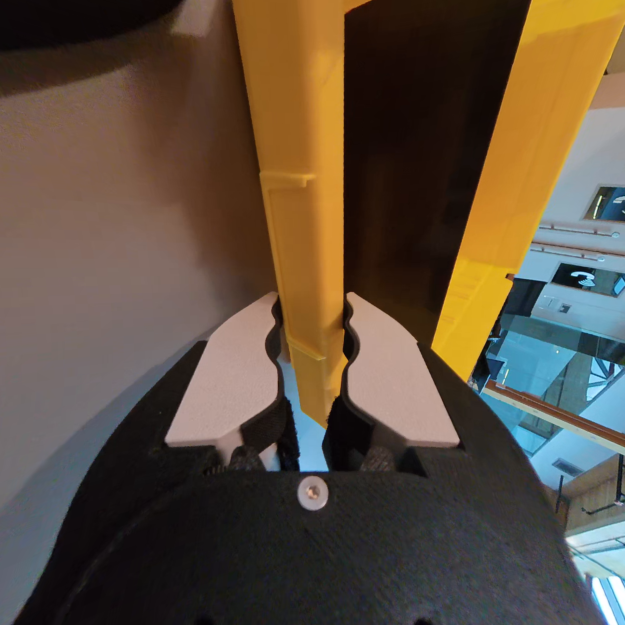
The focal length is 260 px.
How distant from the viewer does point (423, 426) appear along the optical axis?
67 millimetres

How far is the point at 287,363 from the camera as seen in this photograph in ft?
0.607

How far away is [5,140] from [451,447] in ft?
0.428

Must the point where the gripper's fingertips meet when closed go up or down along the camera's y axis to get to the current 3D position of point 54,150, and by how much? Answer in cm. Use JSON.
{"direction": "up", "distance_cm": 3.5}

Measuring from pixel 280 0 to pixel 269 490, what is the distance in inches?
4.30

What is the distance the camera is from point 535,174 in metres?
0.249

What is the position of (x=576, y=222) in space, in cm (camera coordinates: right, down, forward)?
(361.9, -124.1, 360.1)

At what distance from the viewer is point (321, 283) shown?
0.098 meters

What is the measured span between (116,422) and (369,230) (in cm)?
15.3

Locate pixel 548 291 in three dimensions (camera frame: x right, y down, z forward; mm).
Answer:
(3908, -353, 4346)

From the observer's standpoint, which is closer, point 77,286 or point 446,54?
point 77,286

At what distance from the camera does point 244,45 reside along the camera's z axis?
0.073m

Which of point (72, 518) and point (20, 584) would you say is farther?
point (20, 584)

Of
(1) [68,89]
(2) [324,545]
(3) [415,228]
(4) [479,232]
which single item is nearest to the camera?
(2) [324,545]

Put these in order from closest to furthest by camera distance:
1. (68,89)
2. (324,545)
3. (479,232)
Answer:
(324,545) < (68,89) < (479,232)

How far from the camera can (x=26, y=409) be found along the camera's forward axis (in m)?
0.084

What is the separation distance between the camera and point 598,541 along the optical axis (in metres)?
4.281

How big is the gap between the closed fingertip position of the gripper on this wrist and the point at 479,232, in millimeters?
255

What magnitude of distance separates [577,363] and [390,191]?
599.5 cm

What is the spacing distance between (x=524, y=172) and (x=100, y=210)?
0.336 m

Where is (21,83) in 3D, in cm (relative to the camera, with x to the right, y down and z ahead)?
(-7.0, -5.5, 6.3)

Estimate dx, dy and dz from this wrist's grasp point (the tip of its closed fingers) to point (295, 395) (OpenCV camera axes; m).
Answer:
(-0.013, 0.073, 0.061)

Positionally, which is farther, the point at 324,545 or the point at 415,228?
the point at 415,228

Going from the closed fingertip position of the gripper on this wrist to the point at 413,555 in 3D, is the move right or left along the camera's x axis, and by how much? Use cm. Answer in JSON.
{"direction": "right", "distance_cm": 1.7}

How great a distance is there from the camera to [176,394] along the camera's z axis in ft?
0.242

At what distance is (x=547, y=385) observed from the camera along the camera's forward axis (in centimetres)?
471.1

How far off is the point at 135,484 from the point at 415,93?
164 millimetres
